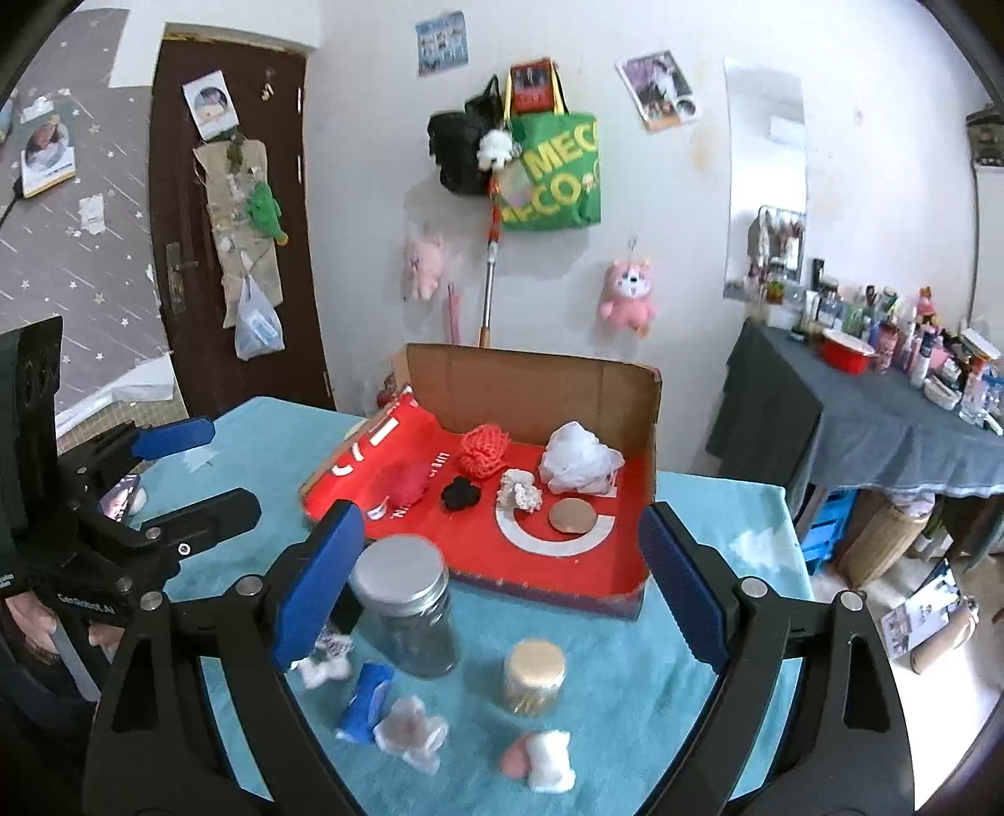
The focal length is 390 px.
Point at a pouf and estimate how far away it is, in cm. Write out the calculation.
Position in the image: (581, 462)
Endpoints: (544, 449), (616, 476)
Size in the image = sqrt((616 - 544)^2 + (476 - 449)^2) = 77 px
Physical size: about 9.1 cm
Distance from the camera = focal length * physical size / size in the image = 390 * 9.1 / 77 = 46.1 cm
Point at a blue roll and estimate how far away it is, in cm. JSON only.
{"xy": [364, 703], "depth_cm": 21.4}
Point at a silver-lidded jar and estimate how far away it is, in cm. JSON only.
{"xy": [408, 609], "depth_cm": 19.9}
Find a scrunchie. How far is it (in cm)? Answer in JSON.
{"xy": [521, 493], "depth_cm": 40.1}
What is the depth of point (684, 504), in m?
0.430
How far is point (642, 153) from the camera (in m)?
1.012
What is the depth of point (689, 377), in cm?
129.1
